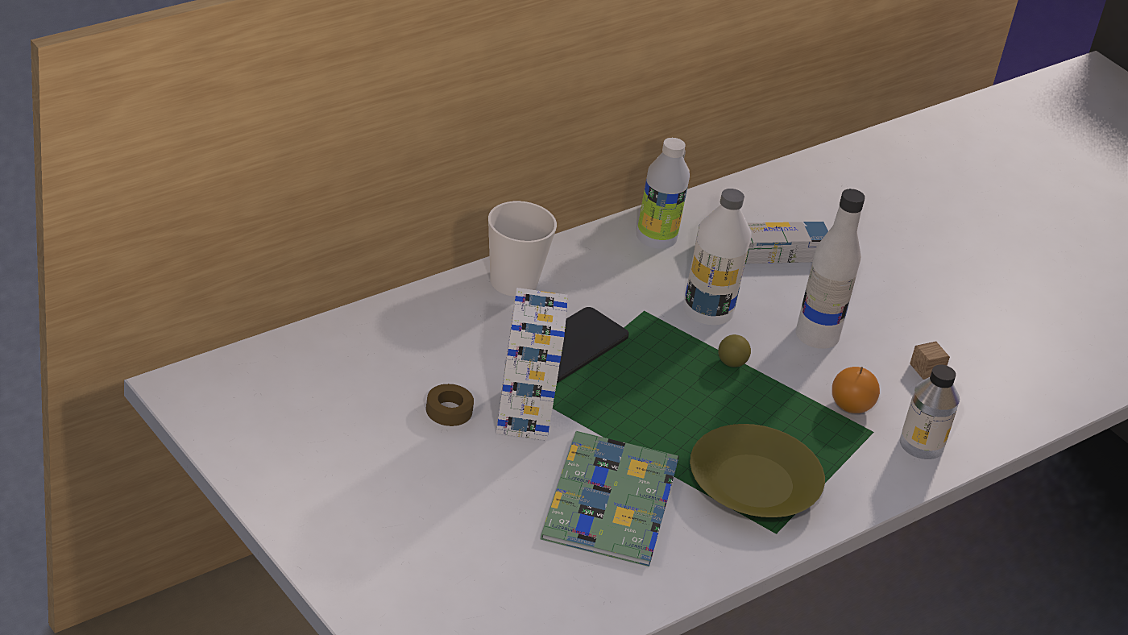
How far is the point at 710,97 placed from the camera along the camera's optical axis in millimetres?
3359

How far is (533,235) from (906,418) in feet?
1.83

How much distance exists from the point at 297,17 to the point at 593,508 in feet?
2.44

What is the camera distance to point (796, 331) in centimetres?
288.4

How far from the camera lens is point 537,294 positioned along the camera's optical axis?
260.5cm

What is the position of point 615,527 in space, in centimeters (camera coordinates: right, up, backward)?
(6.1, -24.8, -253.3)

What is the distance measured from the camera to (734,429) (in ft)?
8.80

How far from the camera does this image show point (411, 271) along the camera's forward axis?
124.49 inches

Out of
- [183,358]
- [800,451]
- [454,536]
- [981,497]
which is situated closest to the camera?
[454,536]

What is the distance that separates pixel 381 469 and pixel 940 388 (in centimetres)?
70.0

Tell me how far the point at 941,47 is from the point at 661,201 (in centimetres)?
93.7

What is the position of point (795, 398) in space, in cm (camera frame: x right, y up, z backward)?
(30.1, -10.5, -277.8)

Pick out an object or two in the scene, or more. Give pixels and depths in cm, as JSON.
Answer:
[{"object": "bottle", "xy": [664, 197], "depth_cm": 294.3}]

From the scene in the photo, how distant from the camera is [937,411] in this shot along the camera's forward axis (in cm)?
266.7

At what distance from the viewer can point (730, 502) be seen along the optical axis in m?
2.59

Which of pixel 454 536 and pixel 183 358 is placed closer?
pixel 454 536

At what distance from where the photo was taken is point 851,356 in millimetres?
2863

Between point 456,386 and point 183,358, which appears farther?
point 183,358
